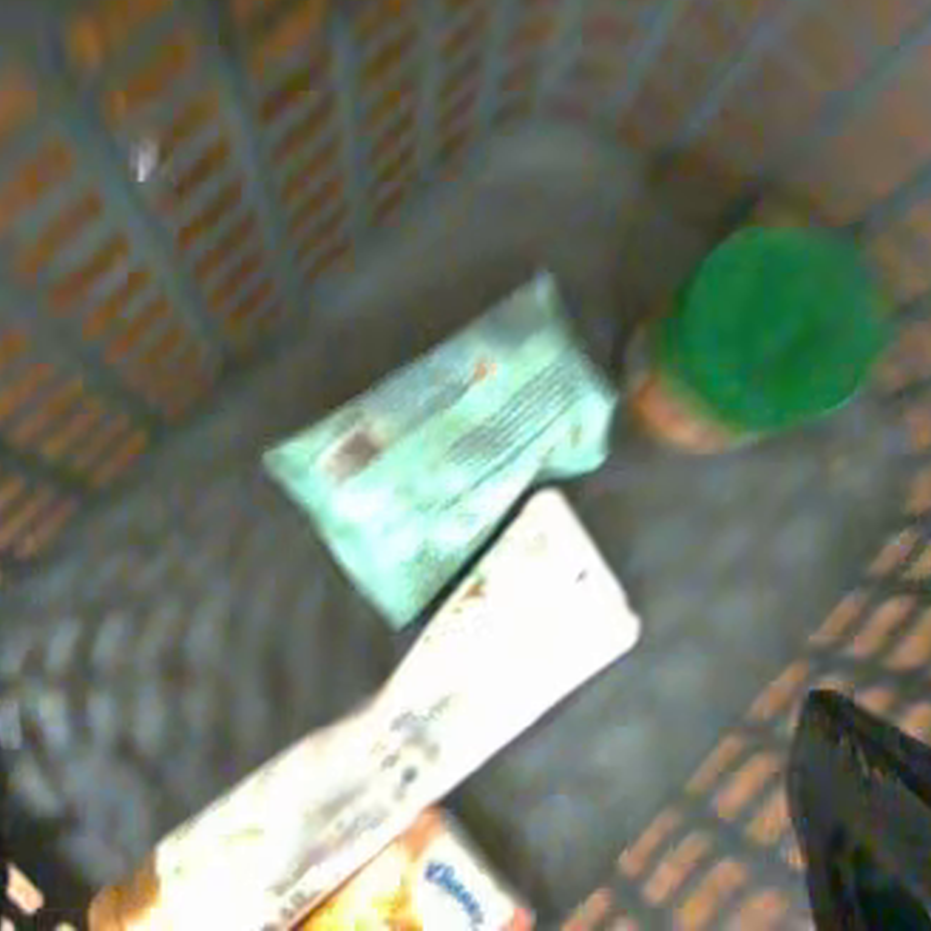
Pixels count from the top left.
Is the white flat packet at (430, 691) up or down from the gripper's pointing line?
It's down in the gripper's frame.
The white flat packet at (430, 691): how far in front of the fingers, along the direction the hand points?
7 in in the pointing direction.
